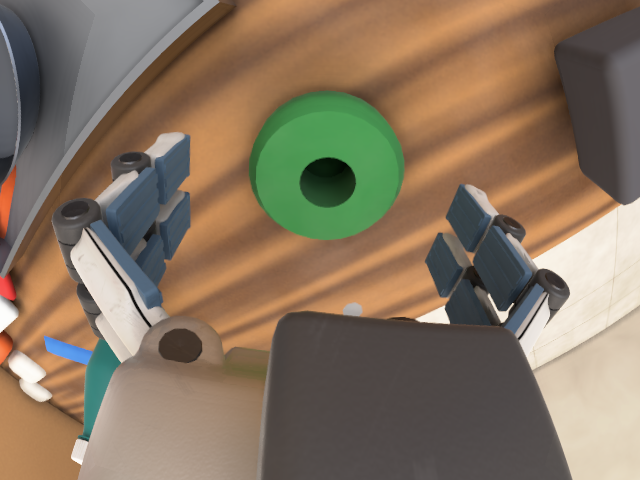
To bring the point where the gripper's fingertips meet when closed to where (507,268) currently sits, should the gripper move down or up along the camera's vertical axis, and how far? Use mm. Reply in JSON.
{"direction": "down", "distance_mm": 27}

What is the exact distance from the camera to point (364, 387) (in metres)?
0.028

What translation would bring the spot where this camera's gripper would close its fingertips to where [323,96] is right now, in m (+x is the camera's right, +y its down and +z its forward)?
(0.001, -0.051, -0.001)

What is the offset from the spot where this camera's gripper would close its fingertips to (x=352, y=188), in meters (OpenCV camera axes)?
(0.016, -0.010, 0.020)

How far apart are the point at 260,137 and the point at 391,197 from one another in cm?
7.3

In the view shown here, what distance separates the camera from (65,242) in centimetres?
7.0

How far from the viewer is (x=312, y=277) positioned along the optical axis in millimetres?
250

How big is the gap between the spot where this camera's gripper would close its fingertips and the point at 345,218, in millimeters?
30

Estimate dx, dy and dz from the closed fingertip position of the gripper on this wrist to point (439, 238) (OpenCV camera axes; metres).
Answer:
(0.058, 0.016, 0.008)

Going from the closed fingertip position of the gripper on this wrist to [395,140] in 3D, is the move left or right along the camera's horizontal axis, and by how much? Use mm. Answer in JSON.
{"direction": "right", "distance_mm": 37}

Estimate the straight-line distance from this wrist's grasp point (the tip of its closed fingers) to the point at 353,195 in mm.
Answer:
25

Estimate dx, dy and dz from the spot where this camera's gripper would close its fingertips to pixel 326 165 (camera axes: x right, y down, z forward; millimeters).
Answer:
(3, -28, 46)

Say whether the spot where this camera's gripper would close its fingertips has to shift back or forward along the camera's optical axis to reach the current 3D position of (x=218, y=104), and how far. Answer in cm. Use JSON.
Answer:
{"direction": "forward", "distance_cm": 2.3}

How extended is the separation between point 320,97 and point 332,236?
7.5 centimetres

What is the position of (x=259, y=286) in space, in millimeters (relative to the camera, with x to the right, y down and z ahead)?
(-47, 36, 255)

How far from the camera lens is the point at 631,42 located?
83 mm

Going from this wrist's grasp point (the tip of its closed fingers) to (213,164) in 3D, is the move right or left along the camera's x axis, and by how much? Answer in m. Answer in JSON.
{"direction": "left", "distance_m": 0.066}

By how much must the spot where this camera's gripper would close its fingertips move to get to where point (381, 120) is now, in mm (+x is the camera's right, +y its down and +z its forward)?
(29, -41, 2)

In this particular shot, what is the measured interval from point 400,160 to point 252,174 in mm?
75

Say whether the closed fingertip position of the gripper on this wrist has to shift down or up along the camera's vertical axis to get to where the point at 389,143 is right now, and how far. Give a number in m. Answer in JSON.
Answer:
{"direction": "up", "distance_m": 0.029}
